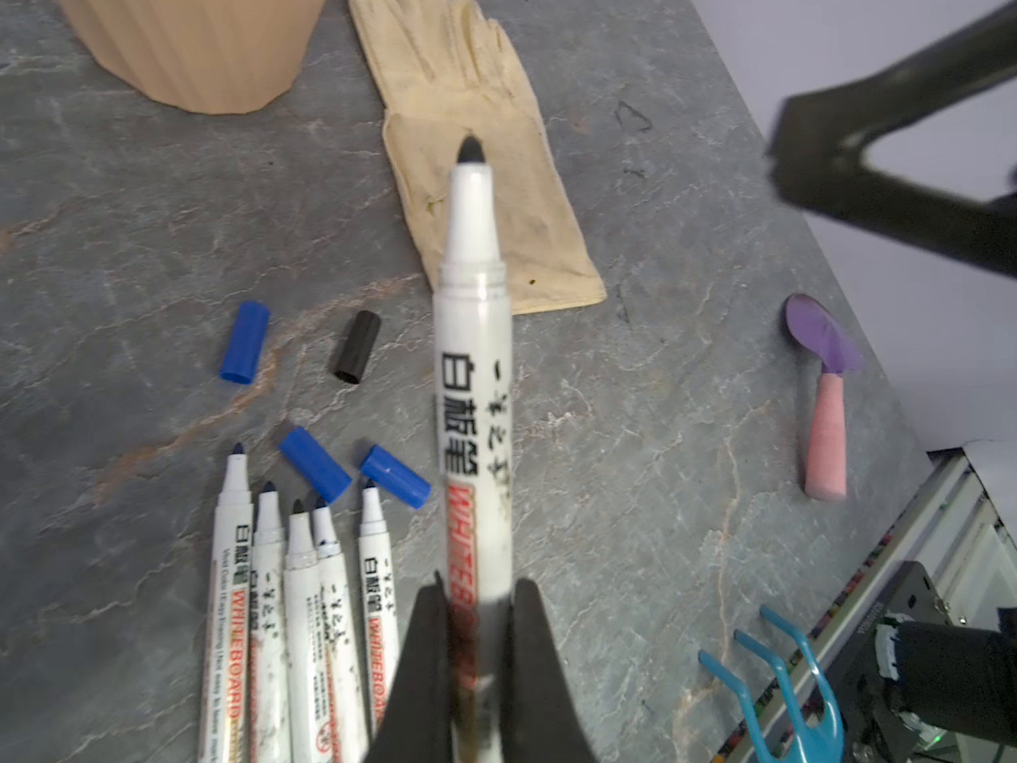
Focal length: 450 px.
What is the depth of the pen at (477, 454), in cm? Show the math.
True size ≈ 1.2 cm
Edge pixels: (439, 456), (511, 454)
Size in the image = √((511 - 439)² + (456 - 454)²) = 72 px
Distance from the camera = focal length · true size / size in the image = 450 · 1.2 / 72 = 7.5 cm
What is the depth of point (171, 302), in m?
0.204
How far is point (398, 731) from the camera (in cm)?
6.2
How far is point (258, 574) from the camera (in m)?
0.179
